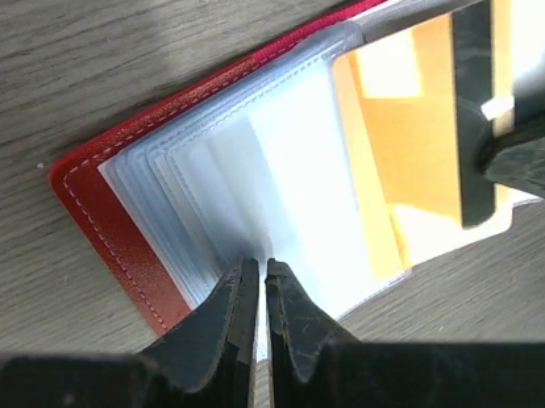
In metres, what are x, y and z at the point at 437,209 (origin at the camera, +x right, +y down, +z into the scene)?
(0.055, 0.002, 0.174)

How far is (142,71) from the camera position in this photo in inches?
4.82

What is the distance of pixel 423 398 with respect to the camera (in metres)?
0.032

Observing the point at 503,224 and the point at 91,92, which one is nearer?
the point at 91,92

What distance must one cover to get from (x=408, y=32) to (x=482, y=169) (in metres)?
0.056

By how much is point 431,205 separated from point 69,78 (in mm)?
117

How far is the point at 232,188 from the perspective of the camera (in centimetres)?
13.6

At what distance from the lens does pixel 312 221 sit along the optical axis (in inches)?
6.07

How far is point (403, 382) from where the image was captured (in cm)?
3.3

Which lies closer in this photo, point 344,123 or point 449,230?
point 344,123

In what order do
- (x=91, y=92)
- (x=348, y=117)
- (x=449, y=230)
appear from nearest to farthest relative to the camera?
(x=91, y=92)
(x=348, y=117)
(x=449, y=230)

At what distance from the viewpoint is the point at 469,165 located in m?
0.167

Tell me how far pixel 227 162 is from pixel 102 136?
3.1 centimetres

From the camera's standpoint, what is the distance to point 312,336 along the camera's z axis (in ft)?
0.287

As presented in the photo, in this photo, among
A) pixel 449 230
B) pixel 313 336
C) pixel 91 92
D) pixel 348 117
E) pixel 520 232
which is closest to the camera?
pixel 313 336

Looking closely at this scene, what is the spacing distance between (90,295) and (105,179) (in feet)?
0.125

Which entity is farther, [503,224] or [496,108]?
[503,224]

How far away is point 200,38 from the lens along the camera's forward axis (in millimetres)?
125

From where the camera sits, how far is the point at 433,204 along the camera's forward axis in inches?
6.75

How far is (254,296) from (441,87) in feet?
0.270

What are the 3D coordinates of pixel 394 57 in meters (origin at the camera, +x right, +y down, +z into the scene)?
(0.033, -0.039, 0.139)

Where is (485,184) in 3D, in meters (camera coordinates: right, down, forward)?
(0.072, -0.006, 0.174)
